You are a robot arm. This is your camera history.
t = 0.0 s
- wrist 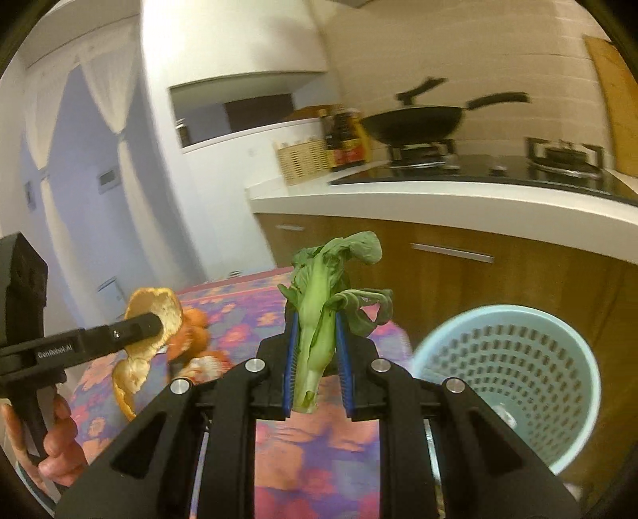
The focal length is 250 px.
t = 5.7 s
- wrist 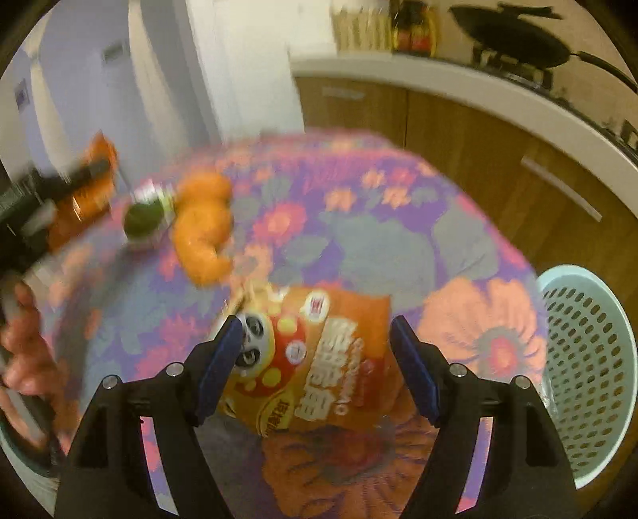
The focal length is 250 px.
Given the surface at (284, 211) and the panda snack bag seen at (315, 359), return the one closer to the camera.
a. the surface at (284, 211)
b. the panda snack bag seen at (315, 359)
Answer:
b
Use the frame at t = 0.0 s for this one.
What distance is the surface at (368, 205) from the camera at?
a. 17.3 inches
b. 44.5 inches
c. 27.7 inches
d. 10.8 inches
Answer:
a
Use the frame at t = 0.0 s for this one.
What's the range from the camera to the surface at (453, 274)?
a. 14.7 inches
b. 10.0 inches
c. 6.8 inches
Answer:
a
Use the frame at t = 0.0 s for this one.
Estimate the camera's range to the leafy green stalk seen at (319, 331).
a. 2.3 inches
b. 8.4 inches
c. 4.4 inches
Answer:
c
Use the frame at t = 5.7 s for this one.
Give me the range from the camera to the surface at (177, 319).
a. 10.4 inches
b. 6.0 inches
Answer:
b
